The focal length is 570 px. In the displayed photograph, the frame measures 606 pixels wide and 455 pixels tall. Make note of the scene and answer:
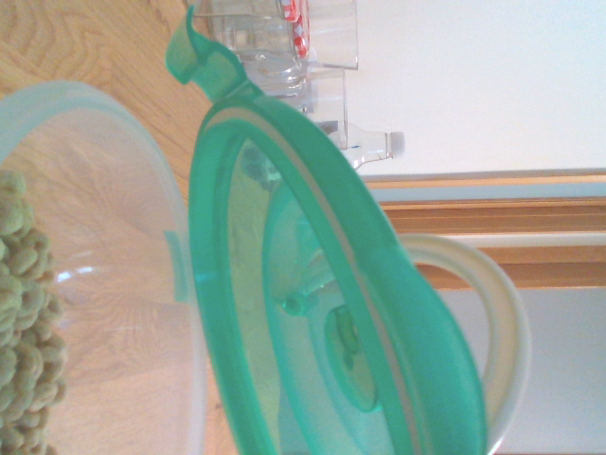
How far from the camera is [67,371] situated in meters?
0.299

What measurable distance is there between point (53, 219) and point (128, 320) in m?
0.103

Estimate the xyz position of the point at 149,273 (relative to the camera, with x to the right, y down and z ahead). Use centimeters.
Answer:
(-11.0, 3.6, 40.9)

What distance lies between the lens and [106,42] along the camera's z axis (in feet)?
1.212

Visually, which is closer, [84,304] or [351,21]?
[84,304]

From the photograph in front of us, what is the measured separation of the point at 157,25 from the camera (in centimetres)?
46.0

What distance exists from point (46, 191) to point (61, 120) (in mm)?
40

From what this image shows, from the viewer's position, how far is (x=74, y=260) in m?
0.313

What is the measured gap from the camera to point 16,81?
0.275m

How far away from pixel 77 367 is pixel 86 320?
0.084 feet

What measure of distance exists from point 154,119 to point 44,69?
14.5 centimetres

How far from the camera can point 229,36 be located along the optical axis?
2.011 feet

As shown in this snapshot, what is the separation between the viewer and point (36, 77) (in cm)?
29.2

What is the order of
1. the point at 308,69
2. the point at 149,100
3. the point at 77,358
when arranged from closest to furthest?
the point at 77,358
the point at 149,100
the point at 308,69

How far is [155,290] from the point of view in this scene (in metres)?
0.418

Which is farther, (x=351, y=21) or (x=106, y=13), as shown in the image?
(x=351, y=21)

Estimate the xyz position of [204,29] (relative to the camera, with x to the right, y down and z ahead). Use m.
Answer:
(-0.104, -0.201, 0.603)

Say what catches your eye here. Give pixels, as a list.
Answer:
- lid (322, 314)
